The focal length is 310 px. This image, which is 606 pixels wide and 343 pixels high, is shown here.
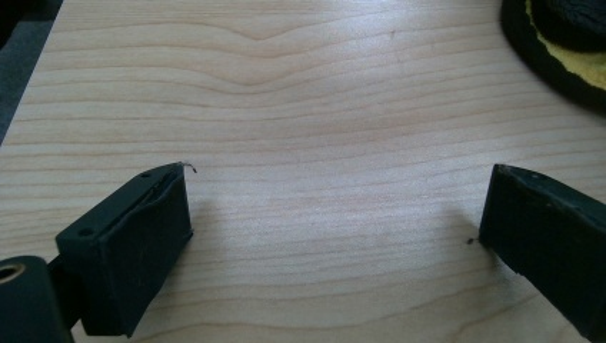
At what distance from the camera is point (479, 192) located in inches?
4.04

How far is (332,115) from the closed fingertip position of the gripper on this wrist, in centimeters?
2.4

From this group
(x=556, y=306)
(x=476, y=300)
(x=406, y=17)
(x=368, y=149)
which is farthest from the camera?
(x=406, y=17)

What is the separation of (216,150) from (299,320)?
6.2 cm

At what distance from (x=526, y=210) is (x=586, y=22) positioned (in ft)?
0.355

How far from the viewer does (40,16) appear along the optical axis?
0.145m

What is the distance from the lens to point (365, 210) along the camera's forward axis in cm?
10.1

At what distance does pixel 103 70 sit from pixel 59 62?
0.020 metres

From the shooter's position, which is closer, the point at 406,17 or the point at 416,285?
the point at 416,285

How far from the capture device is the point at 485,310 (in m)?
0.088

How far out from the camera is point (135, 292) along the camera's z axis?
6.4cm

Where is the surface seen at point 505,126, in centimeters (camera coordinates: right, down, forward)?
(7.4, -1.7, 11.3)

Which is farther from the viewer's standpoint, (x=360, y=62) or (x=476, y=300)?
(x=360, y=62)

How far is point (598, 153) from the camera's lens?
0.108 meters

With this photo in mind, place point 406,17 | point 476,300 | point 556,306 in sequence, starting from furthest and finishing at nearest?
point 406,17
point 476,300
point 556,306

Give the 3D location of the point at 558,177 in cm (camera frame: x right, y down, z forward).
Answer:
(8.7, 0.2, 10.4)

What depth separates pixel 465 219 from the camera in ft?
0.325

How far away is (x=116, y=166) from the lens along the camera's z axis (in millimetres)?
108

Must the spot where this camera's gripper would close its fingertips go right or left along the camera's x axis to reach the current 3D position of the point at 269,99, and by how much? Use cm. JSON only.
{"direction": "left", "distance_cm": 2.3}

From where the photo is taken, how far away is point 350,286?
9.1 cm

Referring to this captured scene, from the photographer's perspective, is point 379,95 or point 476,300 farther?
point 379,95

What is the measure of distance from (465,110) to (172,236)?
0.109 metres

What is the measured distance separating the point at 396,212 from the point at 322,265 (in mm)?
29

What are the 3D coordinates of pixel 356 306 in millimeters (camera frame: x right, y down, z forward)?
(15, 39, 89)

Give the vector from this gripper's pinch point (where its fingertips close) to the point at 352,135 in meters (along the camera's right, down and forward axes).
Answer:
(0.008, -0.015, 0.001)

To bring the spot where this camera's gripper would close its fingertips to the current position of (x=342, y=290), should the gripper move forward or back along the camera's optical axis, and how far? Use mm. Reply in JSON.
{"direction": "back", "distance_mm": 21}

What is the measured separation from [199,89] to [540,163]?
0.128 metres
